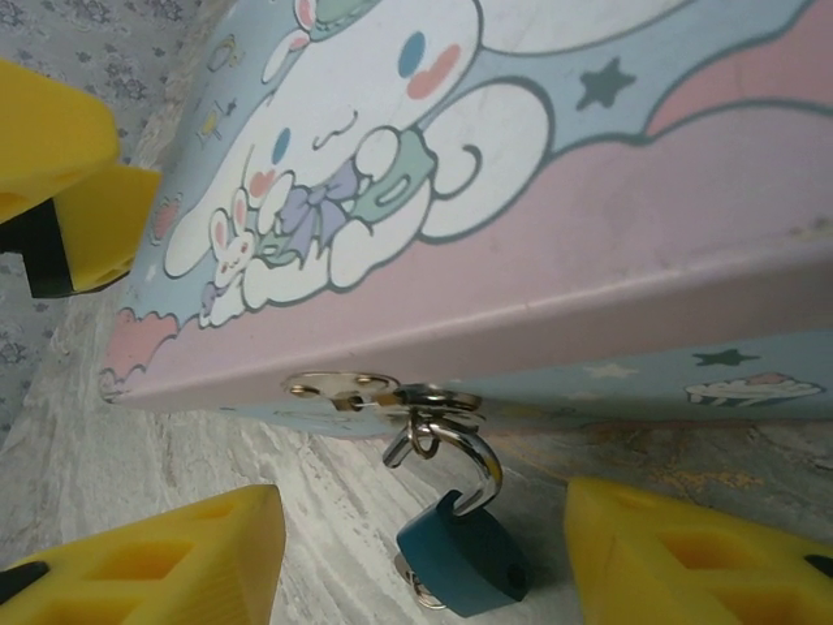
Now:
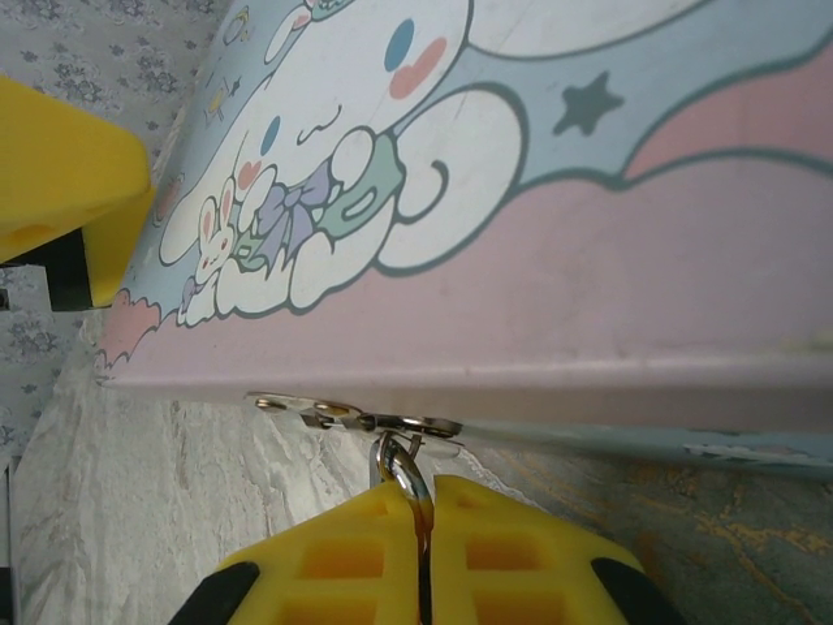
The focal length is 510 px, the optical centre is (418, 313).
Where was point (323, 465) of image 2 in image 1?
[312, 452]
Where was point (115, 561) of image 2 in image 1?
hidden
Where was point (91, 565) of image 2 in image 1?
hidden
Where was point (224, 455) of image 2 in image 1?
[212, 451]
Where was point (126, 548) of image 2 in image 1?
hidden
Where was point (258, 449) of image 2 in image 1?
[246, 443]
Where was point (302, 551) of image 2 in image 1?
on the gripper
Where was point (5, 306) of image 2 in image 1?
out of view
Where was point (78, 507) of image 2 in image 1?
[58, 515]
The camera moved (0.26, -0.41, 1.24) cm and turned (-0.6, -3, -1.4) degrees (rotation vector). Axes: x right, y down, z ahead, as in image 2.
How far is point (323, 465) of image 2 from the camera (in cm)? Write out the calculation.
In image 1: (312, 452)
Lens distortion: small
Without the rotation = (312, 452) rotated by (0.6, 3, 1.4) degrees = (337, 443)
Disparity in y = 443 − 465 = -22 px
Pixels from centre = 443 − 313 = 130 px
Depth = (focal length × move down − pixels from centre × move ahead) / disparity = (510 × (-0.41) − 130 × 1.24) / (-22) = (-209.1 − 161.2) / (-22) = -370.3 / (-22) = 16.8 cm
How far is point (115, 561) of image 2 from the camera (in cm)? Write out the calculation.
In image 1: hidden, so can't triangulate
Estimated depth ≈ 26.9 cm
